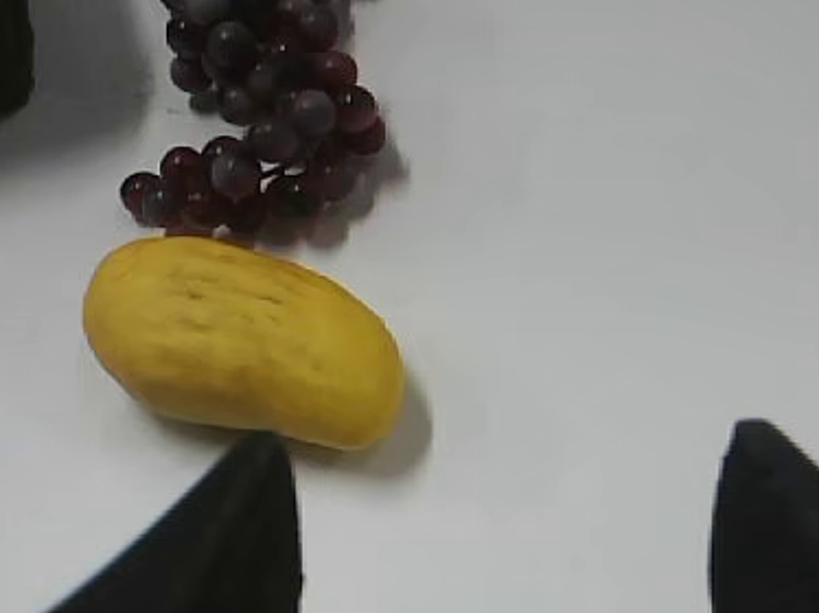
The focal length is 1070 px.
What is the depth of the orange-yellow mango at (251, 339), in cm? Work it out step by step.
Physical size ≈ 10.7 cm
Edge pixels: (84, 309), (405, 368)
Size in the image = √((405 − 84)² + (368 − 309)²) = 326 px
Depth = focal length × physical size / size in the image = 1070 × 10.7 / 326 = 35.1 cm
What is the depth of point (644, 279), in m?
0.412
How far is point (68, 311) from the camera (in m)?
0.406
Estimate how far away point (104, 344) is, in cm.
34.7
